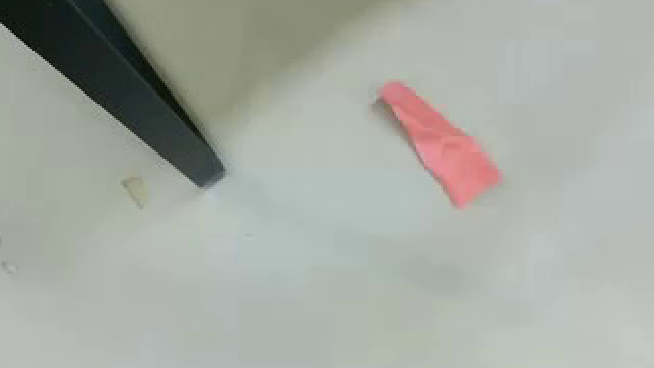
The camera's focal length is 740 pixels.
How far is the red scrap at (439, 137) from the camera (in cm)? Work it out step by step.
True size ≈ 4.7 cm
Opposite edges: (400, 84), (481, 194)
Size in the image = √((481 - 400)² + (194 - 84)²) = 137 px
Depth = focal length × true size / size in the image = 740 × 4.7 / 137 = 25.4 cm
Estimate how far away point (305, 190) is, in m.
0.25
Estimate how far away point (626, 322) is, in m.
0.22
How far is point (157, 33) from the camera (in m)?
0.27
